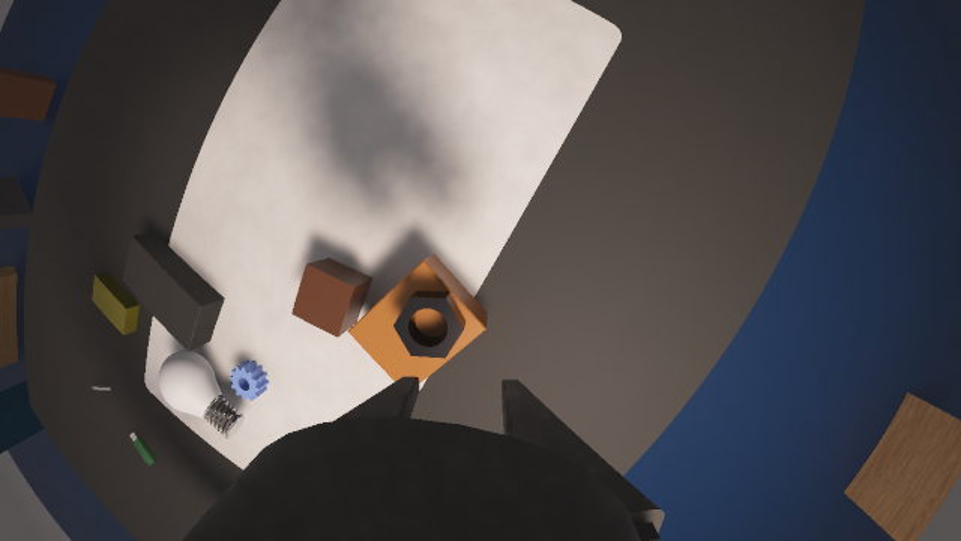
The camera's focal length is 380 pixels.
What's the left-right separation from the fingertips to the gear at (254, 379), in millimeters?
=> I'd say 165 mm left.
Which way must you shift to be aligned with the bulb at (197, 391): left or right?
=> I'd say left.
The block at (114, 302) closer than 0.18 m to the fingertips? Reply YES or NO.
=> NO
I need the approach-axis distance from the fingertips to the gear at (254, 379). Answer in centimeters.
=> 9.3 cm in the pointing direction.
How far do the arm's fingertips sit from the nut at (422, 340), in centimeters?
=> Something like 6.6 cm.
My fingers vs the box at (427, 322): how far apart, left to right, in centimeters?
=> Probably 2.4 cm left.
